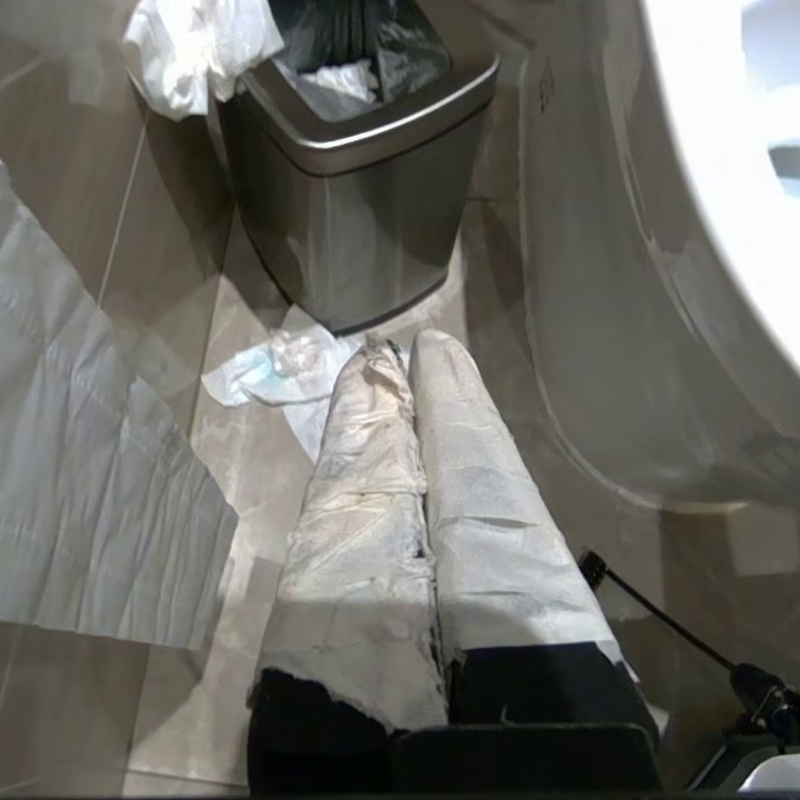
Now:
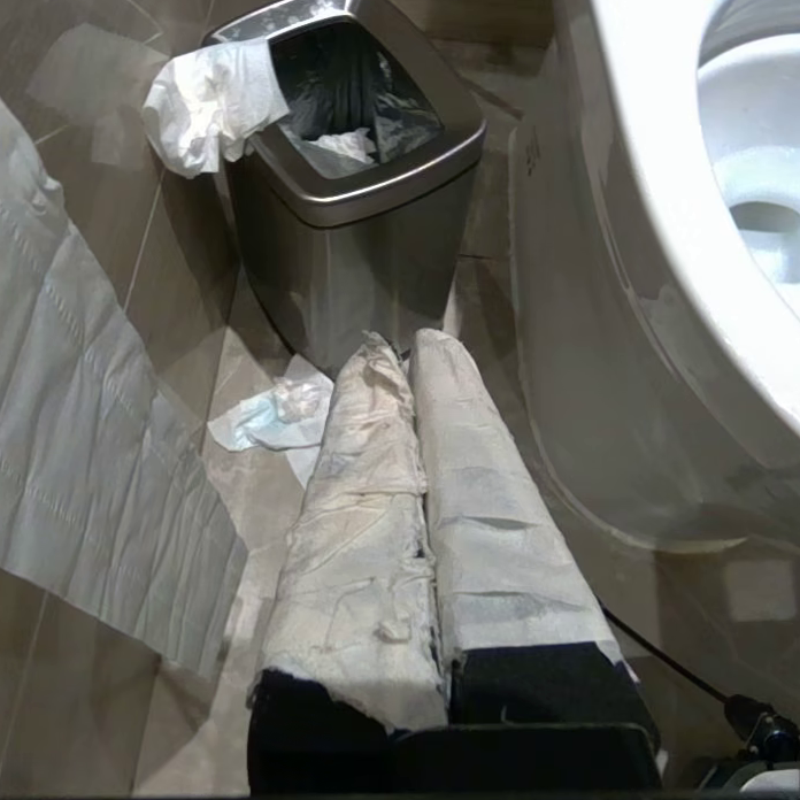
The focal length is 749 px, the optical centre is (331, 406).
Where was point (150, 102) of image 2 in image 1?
[130, 35]
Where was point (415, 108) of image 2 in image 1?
[422, 41]
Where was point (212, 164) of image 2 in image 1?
[200, 105]
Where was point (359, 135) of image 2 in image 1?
[360, 68]
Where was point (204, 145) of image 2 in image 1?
[191, 83]
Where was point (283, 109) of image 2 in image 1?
[277, 43]
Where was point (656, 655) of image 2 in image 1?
[659, 616]
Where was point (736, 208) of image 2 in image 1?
[770, 154]
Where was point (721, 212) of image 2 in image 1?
[762, 168]
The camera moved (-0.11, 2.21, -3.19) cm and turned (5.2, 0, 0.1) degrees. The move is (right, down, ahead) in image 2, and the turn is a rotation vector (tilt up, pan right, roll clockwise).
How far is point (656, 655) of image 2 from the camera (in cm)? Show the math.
Same point in image 1: (659, 616)
Lens distortion: small
Without the rotation = (659, 616) rotated by (-5.2, 0, -0.1) degrees = (669, 691)
Parallax in y = 691 - 655 = 36 px
Pixels from centre = 691 - 406 = 285 px
Depth = (focal length * move down - pixels from centre * move ahead) / parallax = (749 * 2.21 - 285 * (-3.19)) / 36 = (1655.29 - (-909.15)) / 36 = 2564.44 / 36 = 71.2 cm
